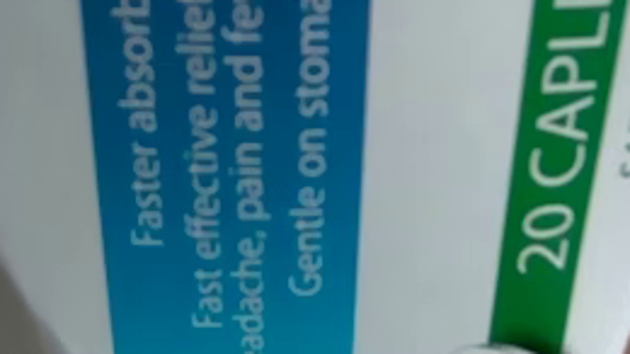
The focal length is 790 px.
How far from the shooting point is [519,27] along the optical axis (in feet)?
0.152

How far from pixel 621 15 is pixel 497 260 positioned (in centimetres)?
1.8

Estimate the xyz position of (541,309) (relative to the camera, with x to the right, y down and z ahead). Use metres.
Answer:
(0.016, 0.009, 0.056)

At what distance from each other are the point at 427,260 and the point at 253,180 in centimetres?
1.3

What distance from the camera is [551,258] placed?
5.4cm

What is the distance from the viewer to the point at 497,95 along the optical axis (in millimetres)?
48

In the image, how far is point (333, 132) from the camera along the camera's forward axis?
4.9 centimetres

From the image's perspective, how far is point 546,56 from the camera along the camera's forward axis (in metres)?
0.047

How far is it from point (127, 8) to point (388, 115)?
0.055 feet

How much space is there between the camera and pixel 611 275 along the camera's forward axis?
5.5 cm

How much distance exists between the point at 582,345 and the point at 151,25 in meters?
0.038

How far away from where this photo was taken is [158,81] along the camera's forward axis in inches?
1.85

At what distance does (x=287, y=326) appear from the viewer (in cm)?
5.5

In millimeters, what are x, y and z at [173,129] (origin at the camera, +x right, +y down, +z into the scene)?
(-9, -3, 48)

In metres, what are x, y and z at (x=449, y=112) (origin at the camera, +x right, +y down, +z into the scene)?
(0.008, -0.004, 0.049)

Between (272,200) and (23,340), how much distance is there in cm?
2.1

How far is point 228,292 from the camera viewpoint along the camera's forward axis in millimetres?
53
